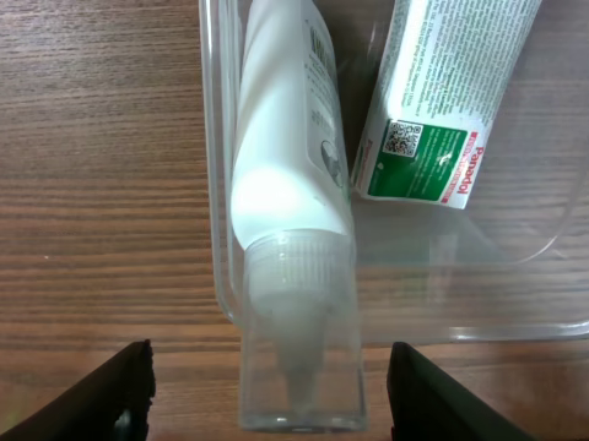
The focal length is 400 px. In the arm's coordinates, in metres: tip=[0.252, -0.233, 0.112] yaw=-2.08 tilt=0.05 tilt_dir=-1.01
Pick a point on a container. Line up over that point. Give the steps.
Container: at (533, 265)
Spot straight below the gripper: (270, 362)
Gap right in the picture ≈ 0.156 m
Gap up in the picture ≈ -0.045 m, after correcting for the viewing angle (in raw pixels, the point is above the landing spot)
Picture right, in the arm's axes = (cos(yaw), sin(yaw)) = (cos(-2.08), sin(-2.08)) = (-0.487, -0.873)
Picture up, in the arm's axes = (-sin(yaw), cos(yaw)) = (0.873, -0.487)
Move = gap right · picture right + gap up · picture up = 0.156 · (-0.487, -0.873) + (-0.045) · (0.873, -0.487) = (-0.115, -0.114) m
New position = tip + move = (0.252, -0.233) + (-0.115, -0.114) = (0.137, -0.347) m
Distance to move = √((-0.115)² + (-0.114)²) = 0.162 m
Lined up before the move (within 0.02 m)? 0.162 ≥ 0.02, so no
